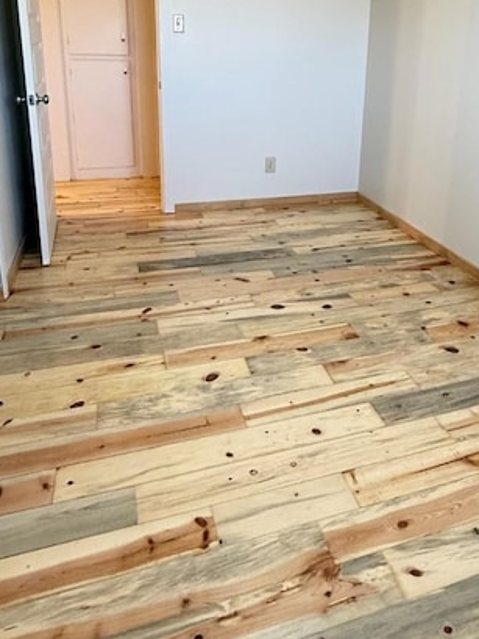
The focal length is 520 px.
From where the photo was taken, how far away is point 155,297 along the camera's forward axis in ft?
9.12

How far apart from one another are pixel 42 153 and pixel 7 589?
222 centimetres

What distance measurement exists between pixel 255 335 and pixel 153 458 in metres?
0.77

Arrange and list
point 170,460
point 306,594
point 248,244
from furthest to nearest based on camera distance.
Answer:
point 248,244
point 170,460
point 306,594

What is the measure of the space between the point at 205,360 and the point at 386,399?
756 millimetres

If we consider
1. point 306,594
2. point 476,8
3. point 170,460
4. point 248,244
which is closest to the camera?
point 306,594

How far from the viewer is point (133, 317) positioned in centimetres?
261

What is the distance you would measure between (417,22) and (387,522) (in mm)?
2866

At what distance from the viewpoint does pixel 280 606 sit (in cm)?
147

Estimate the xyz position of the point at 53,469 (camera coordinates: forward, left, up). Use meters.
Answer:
(1.86, 0.56, -0.42)

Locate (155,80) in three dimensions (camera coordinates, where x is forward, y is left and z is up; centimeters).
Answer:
(439, 77, 218)

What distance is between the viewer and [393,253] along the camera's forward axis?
321cm

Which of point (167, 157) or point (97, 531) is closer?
point (97, 531)

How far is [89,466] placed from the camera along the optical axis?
186 centimetres

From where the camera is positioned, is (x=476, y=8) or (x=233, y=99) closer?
(x=476, y=8)

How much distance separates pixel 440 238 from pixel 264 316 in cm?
136

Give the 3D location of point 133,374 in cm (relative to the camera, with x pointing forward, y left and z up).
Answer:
(225, 40, -17)

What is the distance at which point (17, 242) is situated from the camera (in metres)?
3.15

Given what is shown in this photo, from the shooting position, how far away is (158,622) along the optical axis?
4.80 feet

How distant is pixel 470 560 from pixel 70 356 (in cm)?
163

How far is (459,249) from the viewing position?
2.97m

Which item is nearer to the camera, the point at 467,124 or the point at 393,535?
the point at 393,535

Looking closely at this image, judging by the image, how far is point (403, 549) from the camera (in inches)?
61.6
